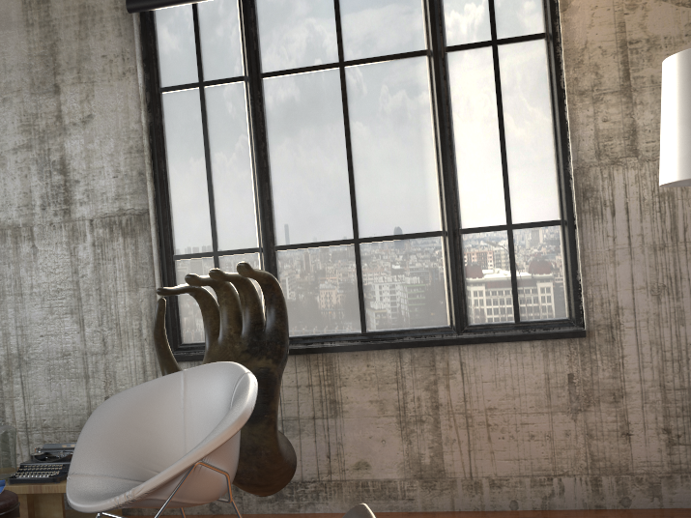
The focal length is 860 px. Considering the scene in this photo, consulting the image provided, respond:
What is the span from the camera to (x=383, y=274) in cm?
499

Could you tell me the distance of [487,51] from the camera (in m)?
4.82

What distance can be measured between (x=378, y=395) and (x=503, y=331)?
0.80 m

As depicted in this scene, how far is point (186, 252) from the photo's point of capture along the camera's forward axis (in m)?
5.30

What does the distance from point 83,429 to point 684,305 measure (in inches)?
121

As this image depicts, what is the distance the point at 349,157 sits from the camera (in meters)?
5.03

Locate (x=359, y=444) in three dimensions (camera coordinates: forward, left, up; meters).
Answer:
(4.92, -0.08, -1.07)

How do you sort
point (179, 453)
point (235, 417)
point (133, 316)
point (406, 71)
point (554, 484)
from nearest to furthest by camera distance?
point (235, 417) → point (179, 453) → point (554, 484) → point (406, 71) → point (133, 316)

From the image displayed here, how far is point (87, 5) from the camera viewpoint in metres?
5.34

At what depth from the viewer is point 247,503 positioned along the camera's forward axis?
16.7 ft

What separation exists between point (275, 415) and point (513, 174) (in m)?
1.86

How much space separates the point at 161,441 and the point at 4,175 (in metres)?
2.47

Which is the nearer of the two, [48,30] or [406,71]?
[406,71]

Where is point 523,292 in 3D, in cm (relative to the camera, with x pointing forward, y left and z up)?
(479, -100, -19)

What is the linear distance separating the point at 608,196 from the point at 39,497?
144 inches

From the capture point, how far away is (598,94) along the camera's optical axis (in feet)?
15.0

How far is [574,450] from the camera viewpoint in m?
4.62

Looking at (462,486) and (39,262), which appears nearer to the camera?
(462,486)

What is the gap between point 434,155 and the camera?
491cm

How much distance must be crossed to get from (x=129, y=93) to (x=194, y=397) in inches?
87.0

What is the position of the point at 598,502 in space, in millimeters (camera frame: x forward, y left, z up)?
(4587, -1370, -1315)

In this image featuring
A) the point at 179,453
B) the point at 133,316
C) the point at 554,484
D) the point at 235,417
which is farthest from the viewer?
the point at 133,316

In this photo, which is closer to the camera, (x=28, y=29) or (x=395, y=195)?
(x=395, y=195)
